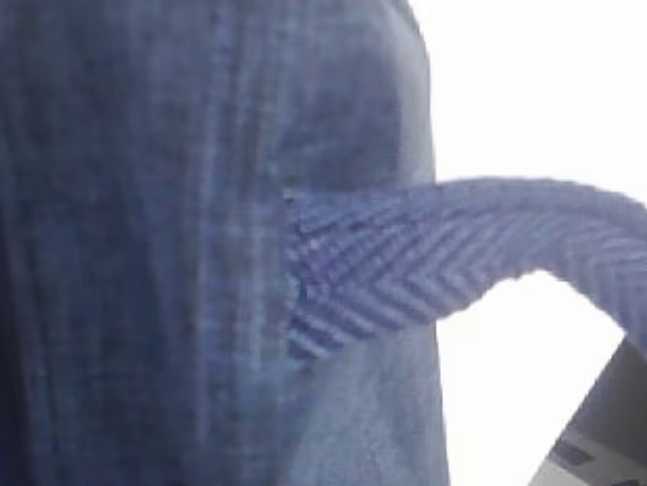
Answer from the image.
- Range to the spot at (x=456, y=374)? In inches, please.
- Roughly 12.6 inches from the viewpoint.
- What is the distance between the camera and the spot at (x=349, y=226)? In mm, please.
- 112 millimetres, roughly.
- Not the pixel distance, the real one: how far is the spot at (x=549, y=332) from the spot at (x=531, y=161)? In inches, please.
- It's about 2.1 inches.
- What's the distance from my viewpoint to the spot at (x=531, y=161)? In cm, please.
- It's 31.1 centimetres away.
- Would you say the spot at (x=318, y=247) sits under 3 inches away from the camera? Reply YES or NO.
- NO.
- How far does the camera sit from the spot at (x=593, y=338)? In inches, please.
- Around 12.8 inches.
